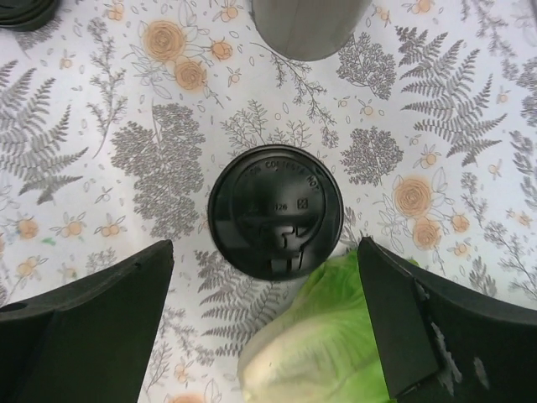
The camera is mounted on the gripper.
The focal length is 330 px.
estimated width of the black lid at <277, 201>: 9 cm
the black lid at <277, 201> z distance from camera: 21 cm
